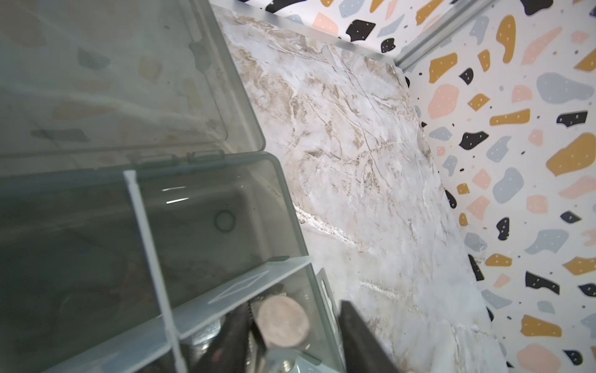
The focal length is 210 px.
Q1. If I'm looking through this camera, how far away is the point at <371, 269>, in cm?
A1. 22.7 centimetres.

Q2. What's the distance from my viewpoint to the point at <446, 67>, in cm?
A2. 41.3 centimetres.

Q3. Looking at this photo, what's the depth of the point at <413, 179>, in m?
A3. 0.331 metres.

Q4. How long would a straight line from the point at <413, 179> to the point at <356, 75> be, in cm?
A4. 17.3 centimetres.

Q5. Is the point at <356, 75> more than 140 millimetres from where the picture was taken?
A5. Yes.

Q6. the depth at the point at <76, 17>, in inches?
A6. 5.1 inches.

